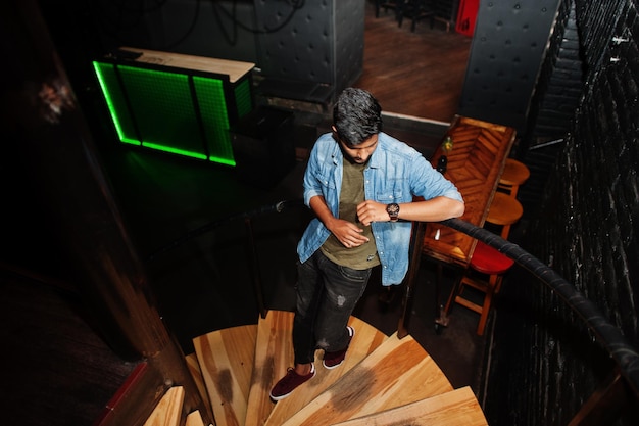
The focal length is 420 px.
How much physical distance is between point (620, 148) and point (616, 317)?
87cm

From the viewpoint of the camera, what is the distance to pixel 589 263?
6.95ft

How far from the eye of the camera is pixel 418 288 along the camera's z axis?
475 cm

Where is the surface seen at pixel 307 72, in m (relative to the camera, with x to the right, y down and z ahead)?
(-0.19, -2.29, 6.79)

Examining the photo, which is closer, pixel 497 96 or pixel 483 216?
pixel 483 216

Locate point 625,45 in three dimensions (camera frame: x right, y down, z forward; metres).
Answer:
(1.67, -0.91, 2.28)

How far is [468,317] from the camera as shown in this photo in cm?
445

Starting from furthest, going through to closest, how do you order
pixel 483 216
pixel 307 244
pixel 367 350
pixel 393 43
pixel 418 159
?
pixel 393 43 → pixel 483 216 → pixel 367 350 → pixel 307 244 → pixel 418 159

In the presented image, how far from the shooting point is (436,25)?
9.55 metres

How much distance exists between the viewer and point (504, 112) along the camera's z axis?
6082 mm

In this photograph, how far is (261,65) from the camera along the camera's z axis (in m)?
7.10

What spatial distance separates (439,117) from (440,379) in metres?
4.90

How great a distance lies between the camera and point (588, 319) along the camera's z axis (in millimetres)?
1320

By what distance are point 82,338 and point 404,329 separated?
5.49ft

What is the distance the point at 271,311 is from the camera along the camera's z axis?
3023 millimetres

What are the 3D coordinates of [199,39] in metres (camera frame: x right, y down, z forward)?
(-2.15, -3.11, 7.49)

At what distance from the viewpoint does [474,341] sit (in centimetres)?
421

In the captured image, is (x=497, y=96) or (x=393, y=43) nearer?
(x=497, y=96)

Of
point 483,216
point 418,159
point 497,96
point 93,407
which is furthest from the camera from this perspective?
point 497,96

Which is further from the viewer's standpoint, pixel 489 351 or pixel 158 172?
pixel 158 172

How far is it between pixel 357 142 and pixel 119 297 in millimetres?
1064

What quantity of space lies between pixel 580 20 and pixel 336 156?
351 centimetres

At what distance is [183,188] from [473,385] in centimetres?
475
